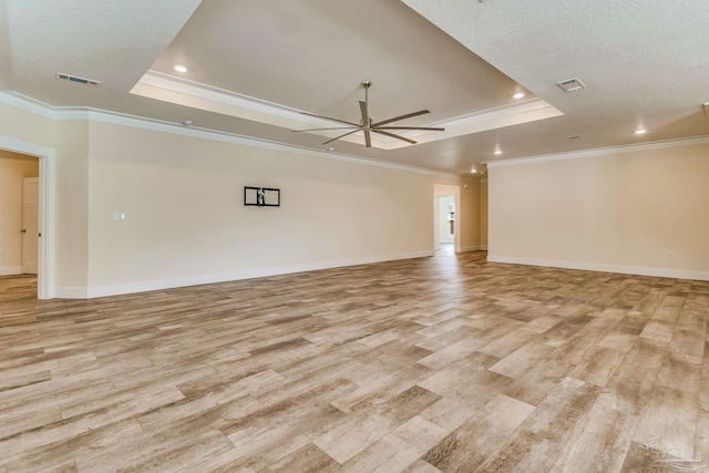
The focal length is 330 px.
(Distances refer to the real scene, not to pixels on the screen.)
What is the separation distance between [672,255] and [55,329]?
9.88 metres

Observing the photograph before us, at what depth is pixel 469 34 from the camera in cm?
280

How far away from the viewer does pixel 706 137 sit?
6.11 metres

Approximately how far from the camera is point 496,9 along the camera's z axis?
248 centimetres

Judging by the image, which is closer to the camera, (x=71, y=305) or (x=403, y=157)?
(x=71, y=305)

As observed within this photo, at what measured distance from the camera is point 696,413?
6.39 ft

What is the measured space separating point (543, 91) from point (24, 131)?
6746 mm

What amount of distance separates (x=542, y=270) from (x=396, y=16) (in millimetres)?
6487

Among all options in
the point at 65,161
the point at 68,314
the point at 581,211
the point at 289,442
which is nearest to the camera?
the point at 289,442

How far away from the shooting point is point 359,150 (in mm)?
7395

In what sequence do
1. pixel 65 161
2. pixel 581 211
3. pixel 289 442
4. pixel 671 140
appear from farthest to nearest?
pixel 581 211
pixel 671 140
pixel 65 161
pixel 289 442

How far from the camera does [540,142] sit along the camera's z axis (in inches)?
261

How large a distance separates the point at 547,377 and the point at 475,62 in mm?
3359

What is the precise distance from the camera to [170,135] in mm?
5492

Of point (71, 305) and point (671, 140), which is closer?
point (71, 305)

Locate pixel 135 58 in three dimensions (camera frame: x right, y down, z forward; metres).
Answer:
(-2.18, -1.77, 3.29)

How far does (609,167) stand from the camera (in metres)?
7.17

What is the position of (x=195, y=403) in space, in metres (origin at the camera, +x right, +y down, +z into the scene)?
(-1.00, 1.05, 2.07)

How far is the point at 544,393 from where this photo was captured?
2.18m

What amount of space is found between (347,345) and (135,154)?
462 centimetres

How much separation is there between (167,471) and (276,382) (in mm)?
886

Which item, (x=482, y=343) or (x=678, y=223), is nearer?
(x=482, y=343)

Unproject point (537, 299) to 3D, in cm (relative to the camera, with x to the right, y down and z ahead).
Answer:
(262, 90, 472)
